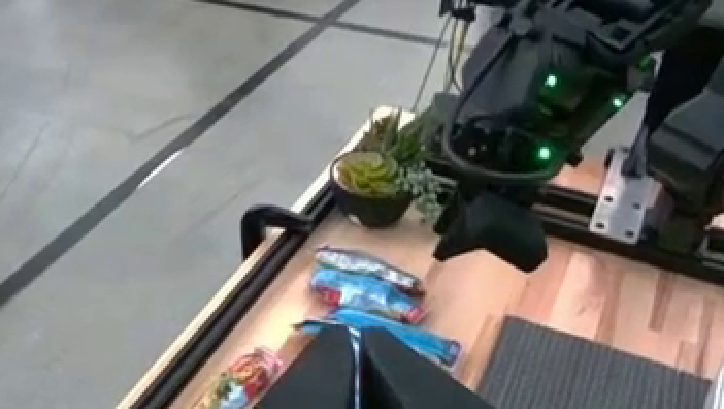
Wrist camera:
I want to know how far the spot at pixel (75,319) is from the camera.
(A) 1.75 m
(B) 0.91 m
A
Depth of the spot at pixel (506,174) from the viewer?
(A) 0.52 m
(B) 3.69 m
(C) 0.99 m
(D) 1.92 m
A
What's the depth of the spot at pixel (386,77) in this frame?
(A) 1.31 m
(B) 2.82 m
B
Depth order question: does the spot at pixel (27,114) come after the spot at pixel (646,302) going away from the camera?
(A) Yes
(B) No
A
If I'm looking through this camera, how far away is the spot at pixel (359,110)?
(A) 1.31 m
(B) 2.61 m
B
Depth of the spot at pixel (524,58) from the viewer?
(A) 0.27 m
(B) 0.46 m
B
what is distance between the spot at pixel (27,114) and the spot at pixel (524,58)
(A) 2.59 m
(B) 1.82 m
A
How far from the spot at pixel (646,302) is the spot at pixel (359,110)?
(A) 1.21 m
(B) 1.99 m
B
